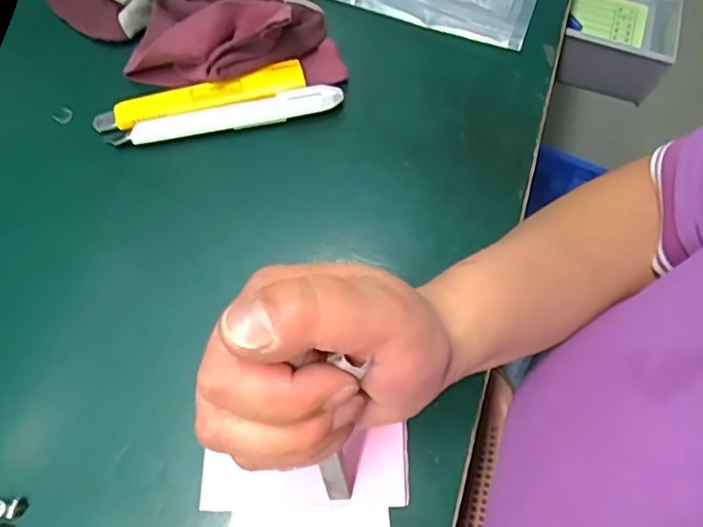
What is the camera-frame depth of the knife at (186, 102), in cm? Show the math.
Opposite edges: (92, 124), (304, 72)
Actual size across the line of sight ≈ 13.3 cm
Size in the image = √((304 - 92)² + (124 - 72)²) = 218 px
Focal length ≈ 590 px
Depth = focal length · actual size / size in the image = 590 · 13.3 / 218 = 36.0 cm
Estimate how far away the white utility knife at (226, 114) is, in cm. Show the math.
Opposite edges: (109, 143), (344, 94)
Actual size across the line of sight ≈ 14.5 cm
Size in the image = √((344 - 109)² + (143 - 94)²) = 240 px
Depth = focal length · actual size / size in the image = 590 · 14.5 / 240 = 35.6 cm
